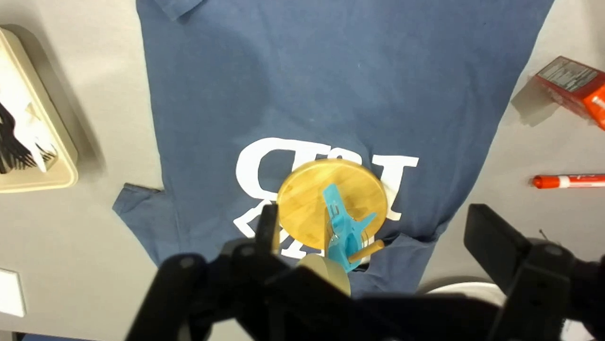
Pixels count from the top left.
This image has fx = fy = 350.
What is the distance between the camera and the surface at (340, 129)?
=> 45.1 cm.
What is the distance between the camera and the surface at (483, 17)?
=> 36.1 cm.
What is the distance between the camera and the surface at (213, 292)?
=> 11.2 cm.
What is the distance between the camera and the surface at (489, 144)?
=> 44.7 cm.
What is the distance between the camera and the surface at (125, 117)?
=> 47.4 cm.
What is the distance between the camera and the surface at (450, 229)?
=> 52.9 cm.
